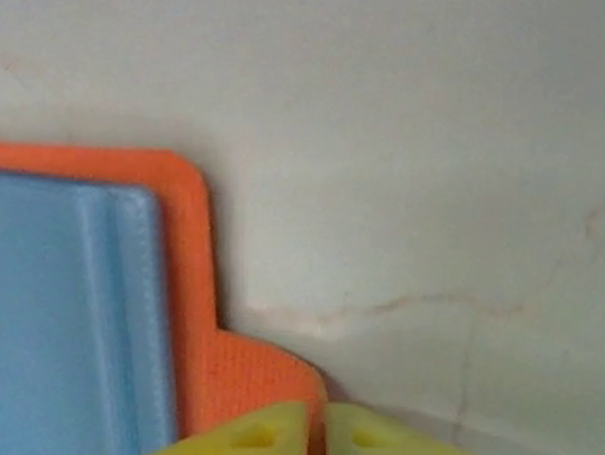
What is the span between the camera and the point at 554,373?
97mm

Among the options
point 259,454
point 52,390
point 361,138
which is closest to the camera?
point 259,454

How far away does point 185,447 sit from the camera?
7.9cm

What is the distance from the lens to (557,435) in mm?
99

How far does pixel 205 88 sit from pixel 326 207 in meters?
0.027

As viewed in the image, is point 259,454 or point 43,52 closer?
point 259,454

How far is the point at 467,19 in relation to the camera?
87mm

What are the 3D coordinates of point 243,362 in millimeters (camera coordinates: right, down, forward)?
(-10, 22, 113)

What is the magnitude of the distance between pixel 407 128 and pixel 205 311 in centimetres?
4.5

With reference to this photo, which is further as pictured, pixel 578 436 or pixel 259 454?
pixel 578 436

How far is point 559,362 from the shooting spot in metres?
0.096

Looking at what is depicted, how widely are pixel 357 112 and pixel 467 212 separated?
0.021m

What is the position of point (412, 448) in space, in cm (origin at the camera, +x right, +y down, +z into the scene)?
(1.3, 2.5, 7.8)

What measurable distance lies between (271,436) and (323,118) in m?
0.045

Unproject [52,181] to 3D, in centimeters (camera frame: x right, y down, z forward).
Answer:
(-4.1, -0.8, 11.2)

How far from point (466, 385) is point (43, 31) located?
0.296ft

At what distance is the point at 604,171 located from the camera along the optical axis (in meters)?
0.087

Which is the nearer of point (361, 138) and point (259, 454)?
point (259, 454)

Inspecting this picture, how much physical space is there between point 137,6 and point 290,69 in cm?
2.8

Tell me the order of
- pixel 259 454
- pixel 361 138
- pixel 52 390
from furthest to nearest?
pixel 52 390 > pixel 361 138 > pixel 259 454

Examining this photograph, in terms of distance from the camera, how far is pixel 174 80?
107mm

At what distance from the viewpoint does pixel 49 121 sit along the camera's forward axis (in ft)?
0.391

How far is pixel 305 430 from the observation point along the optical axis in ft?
0.275
